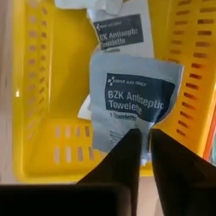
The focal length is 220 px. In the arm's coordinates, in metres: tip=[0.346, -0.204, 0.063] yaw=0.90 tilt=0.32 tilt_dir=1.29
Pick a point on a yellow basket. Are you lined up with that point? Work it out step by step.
Yellow basket: at (37, 80)
Spot straight below the gripper: (114, 103)
Offset right in the picture ~ -0.053 m
Offset up in the picture ~ 0.025 m
Picture right, in the arm's axes = (cos(yaw), sin(yaw)) = (cos(0.90), sin(0.90)) = (0.622, 0.783)
Picture up, in the arm's axes = (-sin(yaw), cos(yaw)) = (-0.783, 0.622)
Move = offset right * picture right + offset up * picture up = -0.053 * (0.622, 0.783) + 0.025 * (-0.783, 0.622) = (-0.053, -0.026) m
Goal = tip + move = (0.346, -0.204) + (-0.053, -0.026) = (0.293, -0.230) m
Length of the move = sqrt((-0.053)**2 + (-0.026)**2) = 0.059 m
Lined up (within 0.02 m)? 0.059 >= 0.02, so no
